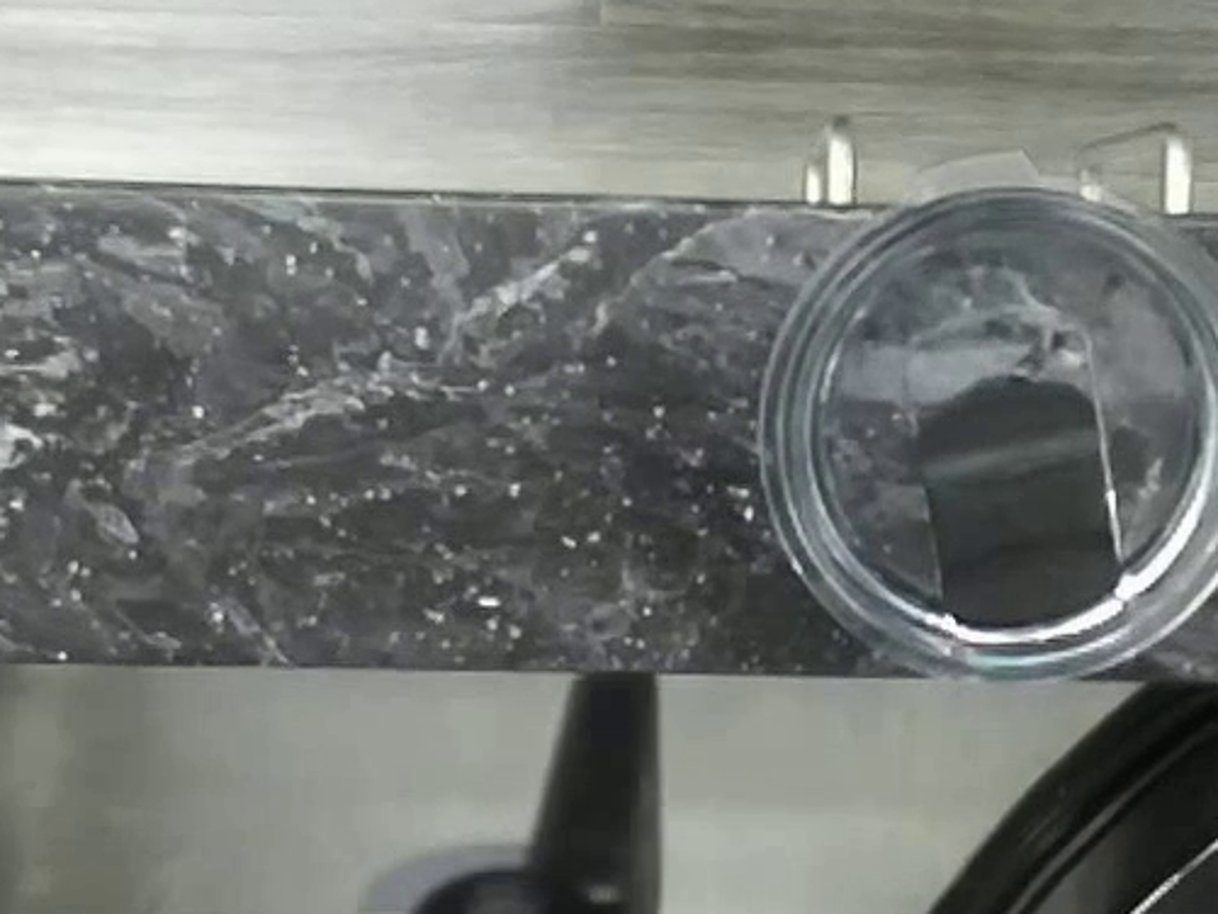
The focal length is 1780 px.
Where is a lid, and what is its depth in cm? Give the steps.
Position in the image: (1012, 397)
Edge pixels: (1004, 187), (1026, 677)
Span in the image = sqrt((1026 - 1004)^2 + (677 - 187)^2) = 490 px
Physical span ≈ 8.5 cm
Distance = focal length * physical span / span in the image = 1780 * 8.5 / 490 = 30.9 cm
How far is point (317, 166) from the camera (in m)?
1.159
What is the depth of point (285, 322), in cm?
31.3
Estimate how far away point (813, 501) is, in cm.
31.1
